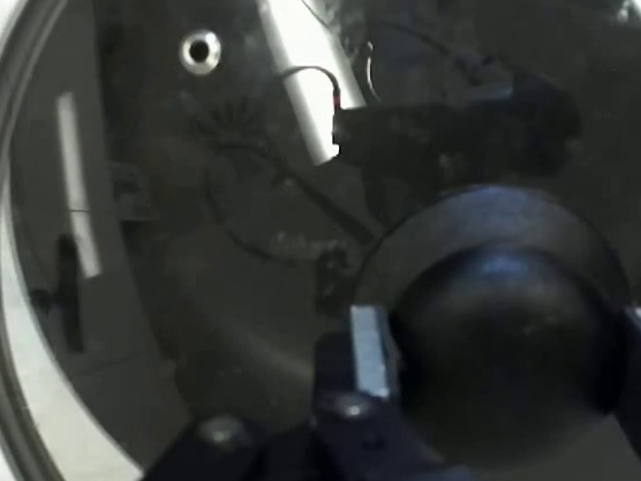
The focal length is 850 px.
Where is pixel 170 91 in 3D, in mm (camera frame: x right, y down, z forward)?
(-35, -35, 200)

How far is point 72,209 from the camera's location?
21.0 centimetres

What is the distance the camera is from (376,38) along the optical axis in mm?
194

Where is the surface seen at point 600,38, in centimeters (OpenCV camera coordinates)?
(6.4, -4.6, 19.3)

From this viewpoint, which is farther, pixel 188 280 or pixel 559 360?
pixel 188 280

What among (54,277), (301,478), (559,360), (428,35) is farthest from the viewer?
(54,277)

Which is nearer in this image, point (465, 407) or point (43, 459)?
point (465, 407)

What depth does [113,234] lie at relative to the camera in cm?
21.0

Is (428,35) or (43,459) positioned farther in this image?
(43,459)

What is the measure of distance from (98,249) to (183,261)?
22 millimetres

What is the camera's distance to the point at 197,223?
207 mm

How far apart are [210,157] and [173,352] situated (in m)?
0.05

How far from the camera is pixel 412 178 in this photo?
0.20 metres

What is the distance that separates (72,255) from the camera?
21.3 centimetres

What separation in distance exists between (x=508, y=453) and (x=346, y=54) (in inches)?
3.75

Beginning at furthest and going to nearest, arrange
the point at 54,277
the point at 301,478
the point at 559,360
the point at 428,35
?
the point at 54,277 → the point at 428,35 → the point at 559,360 → the point at 301,478

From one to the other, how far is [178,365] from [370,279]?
6.9 centimetres

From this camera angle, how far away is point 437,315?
0.16 metres

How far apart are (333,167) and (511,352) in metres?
0.07

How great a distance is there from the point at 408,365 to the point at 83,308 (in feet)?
0.32

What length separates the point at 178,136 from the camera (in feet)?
0.66

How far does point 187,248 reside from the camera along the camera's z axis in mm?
209

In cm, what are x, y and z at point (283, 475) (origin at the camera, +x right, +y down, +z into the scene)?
(-0.5, 3.2, 11.5)
